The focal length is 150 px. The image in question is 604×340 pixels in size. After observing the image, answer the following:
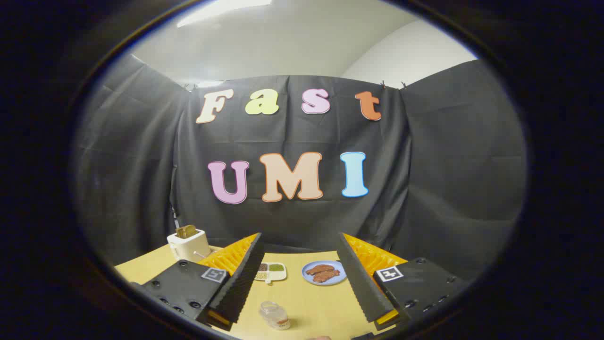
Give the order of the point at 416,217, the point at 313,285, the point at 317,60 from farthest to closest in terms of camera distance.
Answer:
the point at 317,60
the point at 416,217
the point at 313,285

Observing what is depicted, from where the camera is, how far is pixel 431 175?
2.261ft

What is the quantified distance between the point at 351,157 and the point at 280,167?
432 mm

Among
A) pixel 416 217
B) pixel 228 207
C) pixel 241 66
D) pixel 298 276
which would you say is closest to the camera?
pixel 298 276

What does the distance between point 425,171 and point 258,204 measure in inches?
41.72

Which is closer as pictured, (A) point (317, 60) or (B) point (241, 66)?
(B) point (241, 66)

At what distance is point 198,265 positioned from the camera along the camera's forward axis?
0.063 meters

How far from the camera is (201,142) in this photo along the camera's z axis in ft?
3.093

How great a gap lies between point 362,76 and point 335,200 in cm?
171.2

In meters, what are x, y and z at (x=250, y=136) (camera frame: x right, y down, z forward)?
(-0.353, -0.294, 0.928)

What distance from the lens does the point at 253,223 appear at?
909 mm

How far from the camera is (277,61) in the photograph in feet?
4.095

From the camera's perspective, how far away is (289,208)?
35.52 inches

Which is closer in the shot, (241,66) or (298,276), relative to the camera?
(298,276)

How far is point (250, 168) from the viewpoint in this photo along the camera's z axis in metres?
0.921

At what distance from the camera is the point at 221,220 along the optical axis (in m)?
0.918

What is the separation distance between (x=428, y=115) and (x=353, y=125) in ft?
1.749

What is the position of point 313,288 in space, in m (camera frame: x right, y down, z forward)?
(0.032, 0.503, 0.450)

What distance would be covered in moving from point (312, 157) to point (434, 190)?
77.5cm

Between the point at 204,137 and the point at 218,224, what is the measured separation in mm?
731

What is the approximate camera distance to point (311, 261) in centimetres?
66.7

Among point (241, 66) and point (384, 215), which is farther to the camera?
point (241, 66)

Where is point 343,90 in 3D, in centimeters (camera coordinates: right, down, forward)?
(27.3, -69.9, 92.3)
